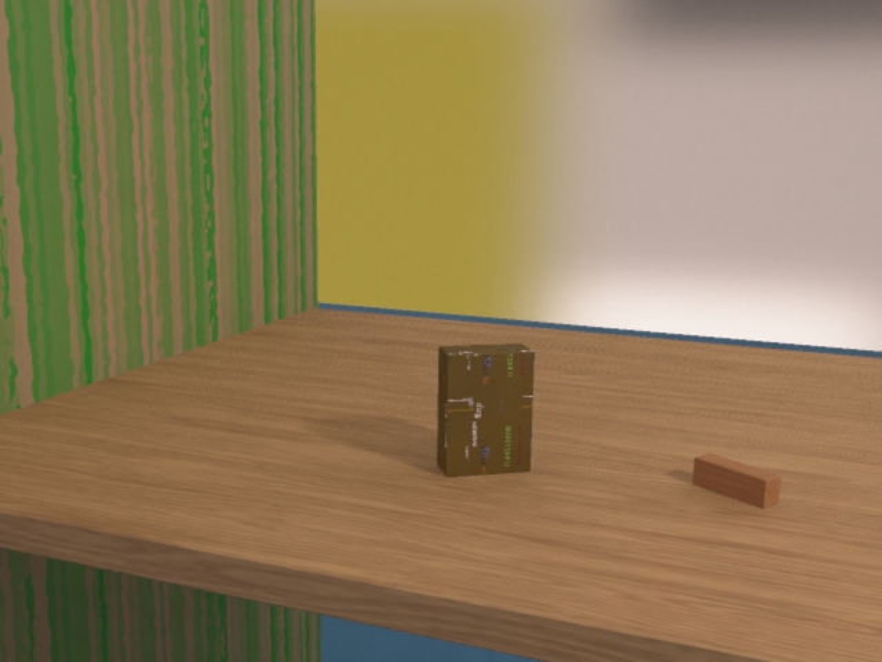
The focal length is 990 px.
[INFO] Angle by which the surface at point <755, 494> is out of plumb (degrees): 0°
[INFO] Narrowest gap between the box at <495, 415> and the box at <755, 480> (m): 0.12 meters
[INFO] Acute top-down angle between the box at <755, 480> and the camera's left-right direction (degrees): 52°
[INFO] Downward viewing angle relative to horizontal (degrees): 12°
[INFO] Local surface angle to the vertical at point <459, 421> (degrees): 0°
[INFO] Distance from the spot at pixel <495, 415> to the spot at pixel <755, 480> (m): 0.20 meters
